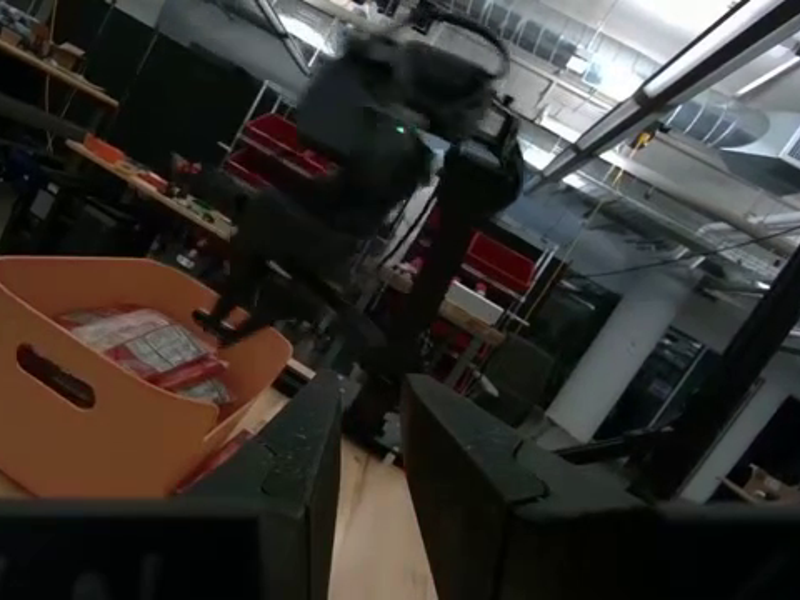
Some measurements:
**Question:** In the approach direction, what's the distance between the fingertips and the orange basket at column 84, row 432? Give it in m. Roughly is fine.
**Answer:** 0.19 meters

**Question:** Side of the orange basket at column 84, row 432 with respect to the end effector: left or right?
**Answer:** Left

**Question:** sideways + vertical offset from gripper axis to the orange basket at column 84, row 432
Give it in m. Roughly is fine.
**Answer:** 0.16 meters to the left, 0.14 meters down

